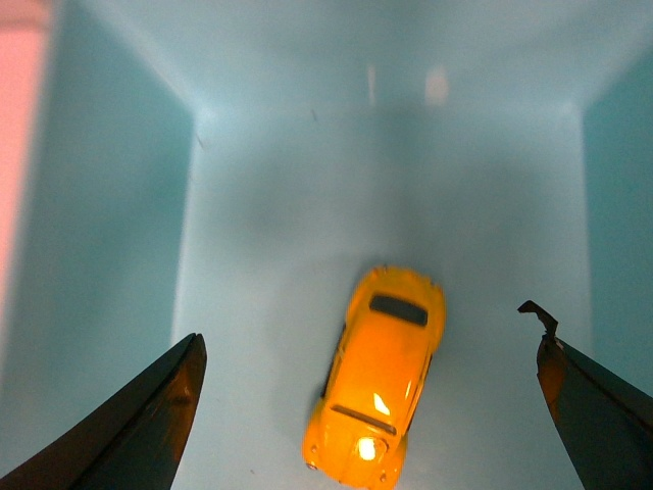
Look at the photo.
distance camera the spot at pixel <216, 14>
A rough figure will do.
16 cm
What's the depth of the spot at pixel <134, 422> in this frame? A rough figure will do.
7 cm
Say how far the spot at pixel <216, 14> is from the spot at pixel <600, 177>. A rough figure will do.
19 cm
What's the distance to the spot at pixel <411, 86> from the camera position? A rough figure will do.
20 cm
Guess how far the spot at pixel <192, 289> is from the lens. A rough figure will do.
23 cm
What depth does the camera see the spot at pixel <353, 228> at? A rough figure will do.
22 cm
